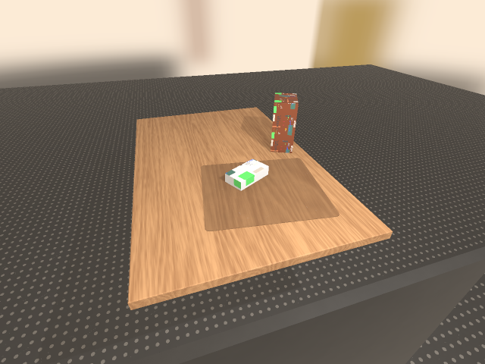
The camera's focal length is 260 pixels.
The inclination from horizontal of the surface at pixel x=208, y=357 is 89°.
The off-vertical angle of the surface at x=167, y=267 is 90°.
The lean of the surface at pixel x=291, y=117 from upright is 0°.
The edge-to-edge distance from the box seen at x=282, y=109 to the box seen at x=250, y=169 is 0.14 m.
